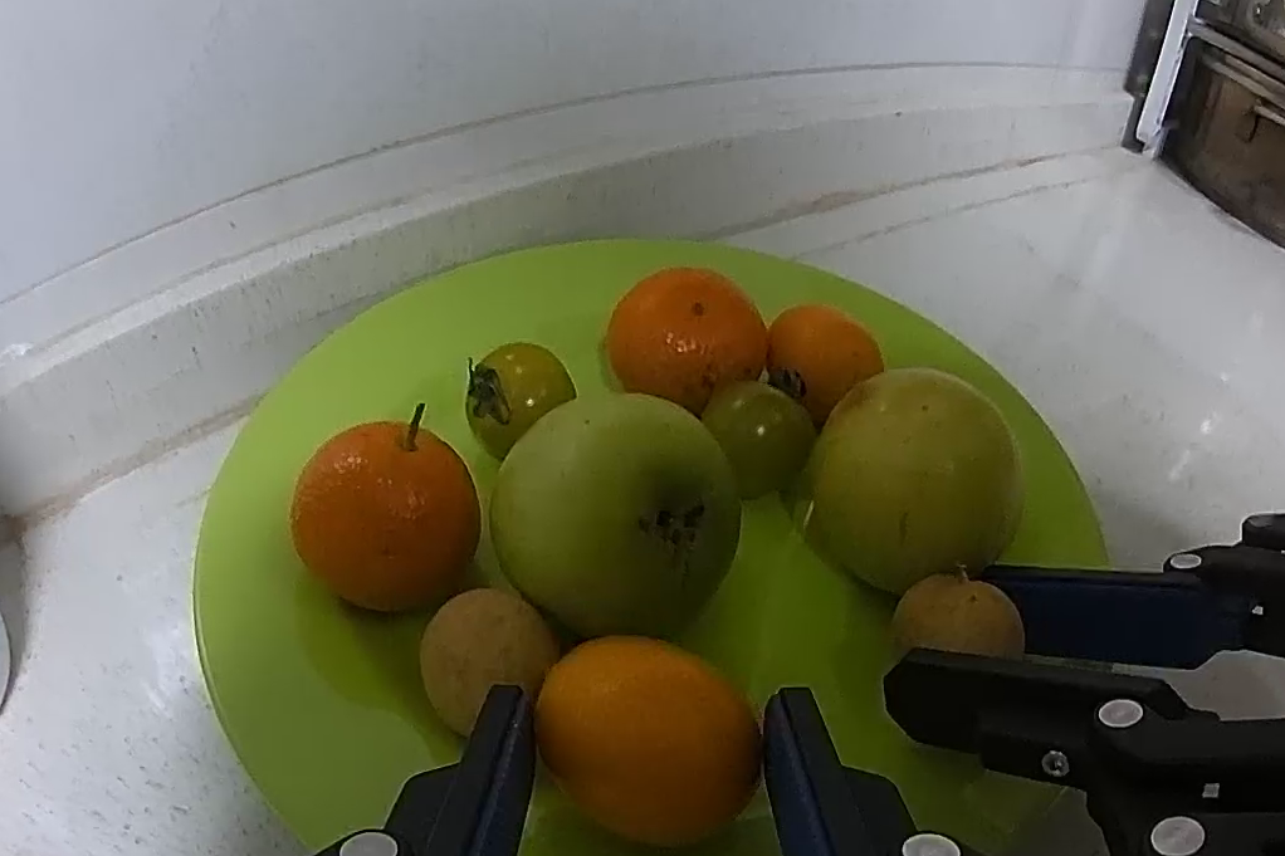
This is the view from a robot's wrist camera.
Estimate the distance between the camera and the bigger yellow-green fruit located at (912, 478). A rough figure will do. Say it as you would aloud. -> fifteen centimetres
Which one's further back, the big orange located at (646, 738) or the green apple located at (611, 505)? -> the green apple
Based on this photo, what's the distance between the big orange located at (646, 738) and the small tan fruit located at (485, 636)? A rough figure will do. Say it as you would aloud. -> four centimetres
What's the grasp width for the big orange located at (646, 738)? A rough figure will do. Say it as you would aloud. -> four centimetres
